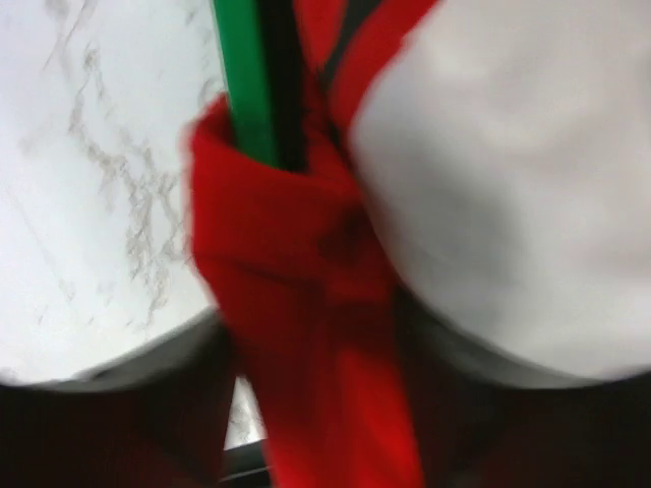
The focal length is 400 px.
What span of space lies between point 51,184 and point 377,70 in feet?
0.68

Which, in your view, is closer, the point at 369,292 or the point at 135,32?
the point at 369,292

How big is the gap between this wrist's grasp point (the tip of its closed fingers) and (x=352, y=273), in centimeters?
1.7

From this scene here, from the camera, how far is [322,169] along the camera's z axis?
0.474 ft

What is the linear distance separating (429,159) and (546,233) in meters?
0.06

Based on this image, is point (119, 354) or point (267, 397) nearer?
point (267, 397)

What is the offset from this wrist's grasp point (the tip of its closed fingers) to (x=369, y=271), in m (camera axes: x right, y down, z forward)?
(0.020, -0.010, 0.007)

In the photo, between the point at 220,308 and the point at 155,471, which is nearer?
the point at 155,471

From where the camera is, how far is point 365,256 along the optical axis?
0.511 ft

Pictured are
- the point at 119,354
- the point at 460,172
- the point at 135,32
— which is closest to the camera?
the point at 460,172

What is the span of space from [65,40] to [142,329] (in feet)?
0.56

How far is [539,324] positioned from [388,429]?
79 mm

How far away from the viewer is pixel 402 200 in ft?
0.48

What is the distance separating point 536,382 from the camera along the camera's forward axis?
6.3 centimetres

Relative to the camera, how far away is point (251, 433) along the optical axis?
0.858ft

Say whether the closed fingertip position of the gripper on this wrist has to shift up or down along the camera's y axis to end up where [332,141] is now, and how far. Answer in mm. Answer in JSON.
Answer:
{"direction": "up", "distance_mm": 59}

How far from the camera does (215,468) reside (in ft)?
0.34

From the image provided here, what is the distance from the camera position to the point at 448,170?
14.2 centimetres

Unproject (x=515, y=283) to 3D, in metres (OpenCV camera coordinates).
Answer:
(0.078, 0.016, 0.160)

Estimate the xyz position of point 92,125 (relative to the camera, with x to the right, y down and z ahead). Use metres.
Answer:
(-0.130, -0.067, 0.220)

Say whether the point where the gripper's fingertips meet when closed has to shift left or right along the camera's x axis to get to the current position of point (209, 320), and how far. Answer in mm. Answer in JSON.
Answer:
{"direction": "left", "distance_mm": 30}

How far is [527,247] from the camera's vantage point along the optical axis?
154 mm

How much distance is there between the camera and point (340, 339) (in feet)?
0.49

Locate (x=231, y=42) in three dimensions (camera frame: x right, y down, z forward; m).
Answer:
(-0.029, -0.064, 0.124)

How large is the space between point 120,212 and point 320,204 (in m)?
0.15

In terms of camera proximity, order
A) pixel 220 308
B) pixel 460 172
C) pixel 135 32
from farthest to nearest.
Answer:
pixel 135 32 > pixel 460 172 > pixel 220 308

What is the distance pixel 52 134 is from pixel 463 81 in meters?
0.22
